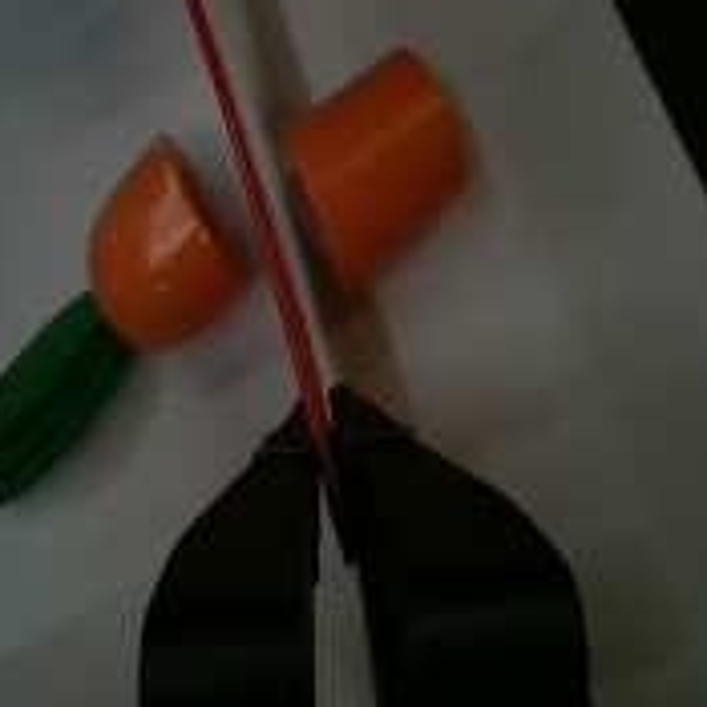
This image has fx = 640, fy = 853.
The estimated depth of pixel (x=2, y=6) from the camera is 19.6 centimetres.
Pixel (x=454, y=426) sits 17.1 centimetres from the camera.
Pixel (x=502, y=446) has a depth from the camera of 17.0 centimetres.
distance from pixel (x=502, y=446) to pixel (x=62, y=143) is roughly 14.6 centimetres
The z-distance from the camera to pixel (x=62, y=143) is 18.8 centimetres.
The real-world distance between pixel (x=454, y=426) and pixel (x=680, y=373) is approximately 6.0 centimetres.
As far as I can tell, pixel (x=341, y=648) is 16.2 centimetres from the camera.
